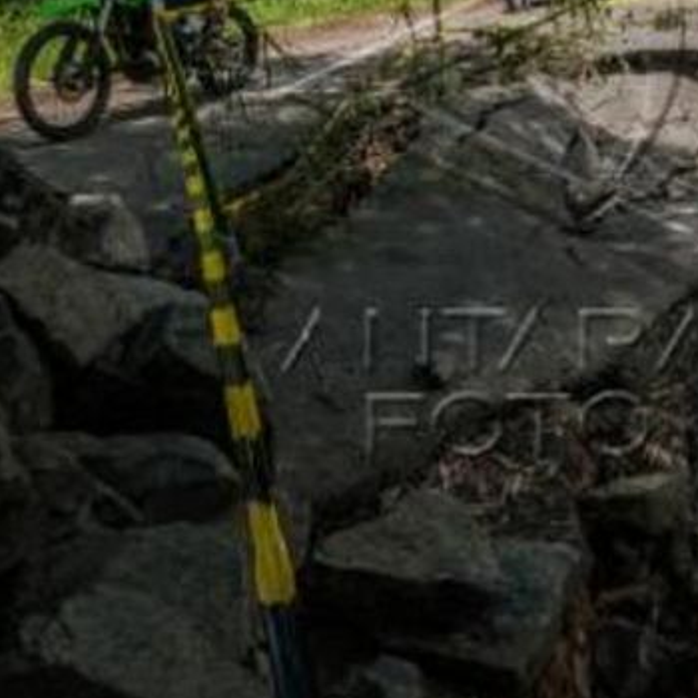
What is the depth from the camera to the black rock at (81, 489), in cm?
345.3
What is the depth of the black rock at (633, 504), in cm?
409.4
